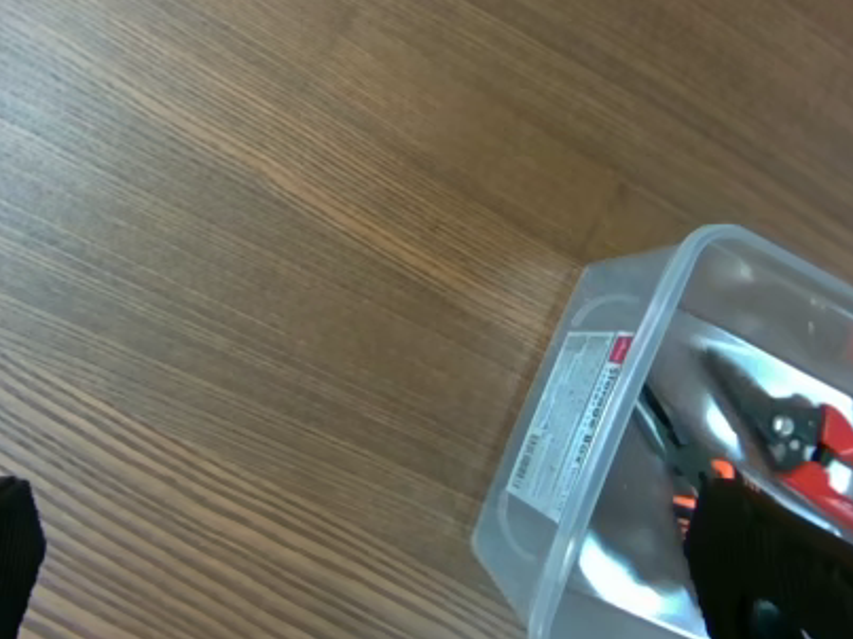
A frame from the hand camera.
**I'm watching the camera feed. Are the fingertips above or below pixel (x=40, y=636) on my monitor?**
above

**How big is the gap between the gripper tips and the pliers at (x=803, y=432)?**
368 mm

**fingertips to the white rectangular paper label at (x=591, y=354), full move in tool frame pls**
98 mm to the right / 94 mm down / 184 mm forward

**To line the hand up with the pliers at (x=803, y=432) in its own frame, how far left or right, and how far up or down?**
237 mm to the right / 171 mm down

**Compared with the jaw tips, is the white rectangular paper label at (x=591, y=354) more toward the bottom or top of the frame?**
top

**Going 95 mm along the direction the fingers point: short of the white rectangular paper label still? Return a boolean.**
true

